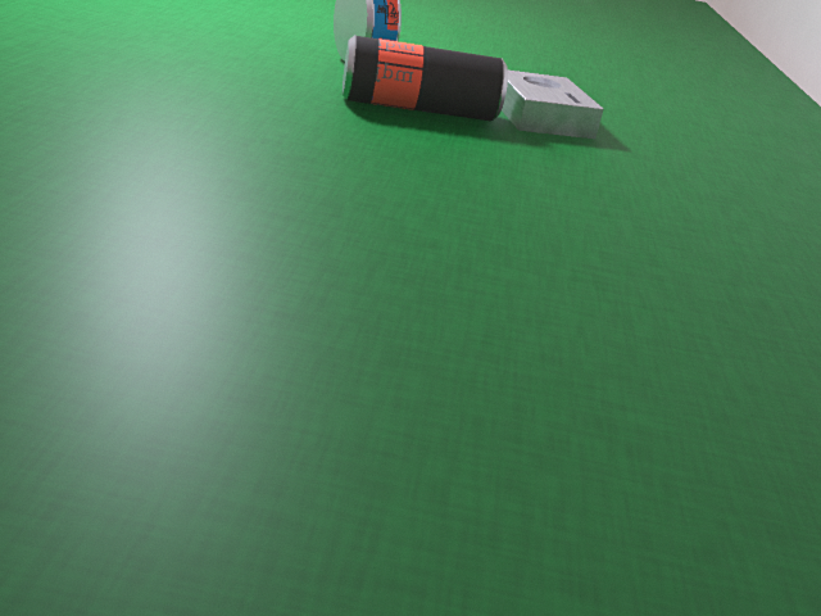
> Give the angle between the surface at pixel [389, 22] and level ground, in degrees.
Around 77 deg
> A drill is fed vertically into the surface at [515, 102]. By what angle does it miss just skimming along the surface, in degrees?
Around 0 deg
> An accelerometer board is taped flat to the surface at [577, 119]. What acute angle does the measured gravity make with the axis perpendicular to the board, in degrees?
Around 90 deg
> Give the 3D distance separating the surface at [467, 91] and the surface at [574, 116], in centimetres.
Around 10 cm
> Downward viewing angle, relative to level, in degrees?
Around 28 deg
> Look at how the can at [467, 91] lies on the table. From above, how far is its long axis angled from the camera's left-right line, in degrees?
Around 5 deg
